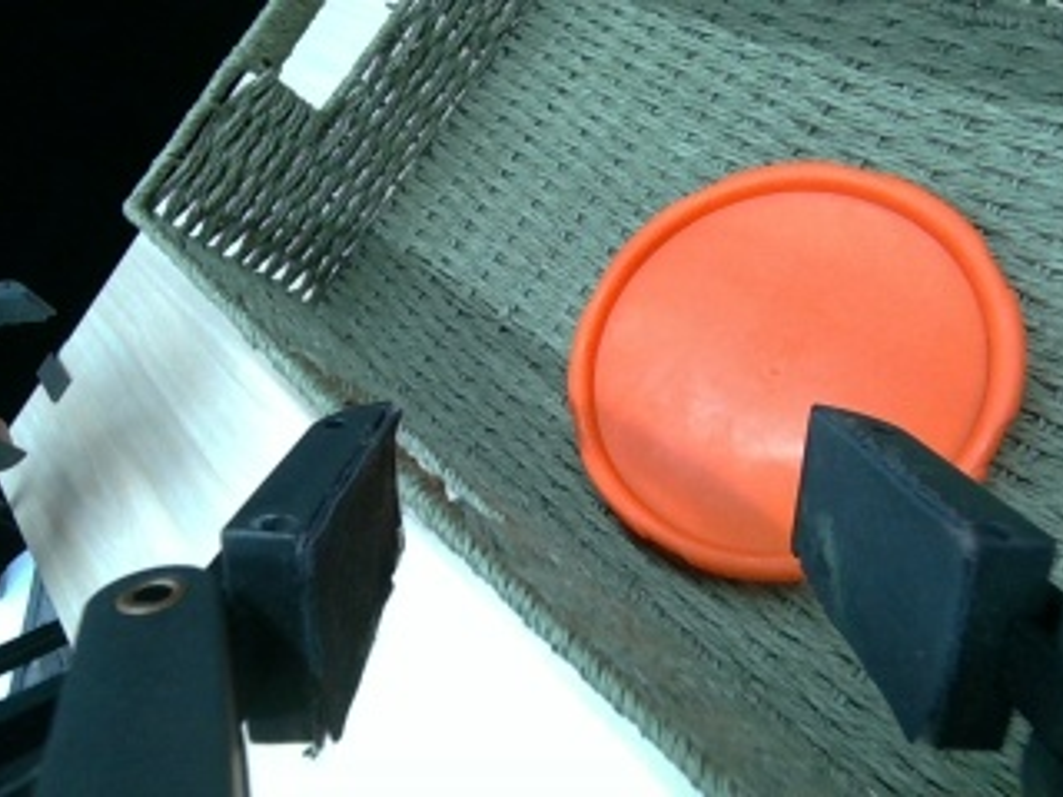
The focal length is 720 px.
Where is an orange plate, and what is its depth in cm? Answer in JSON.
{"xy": [805, 290], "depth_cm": 25.4}
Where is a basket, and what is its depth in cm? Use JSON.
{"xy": [529, 121], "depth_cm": 36.7}
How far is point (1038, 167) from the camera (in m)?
0.243
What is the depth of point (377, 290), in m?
0.384
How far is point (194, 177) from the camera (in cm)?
32.3
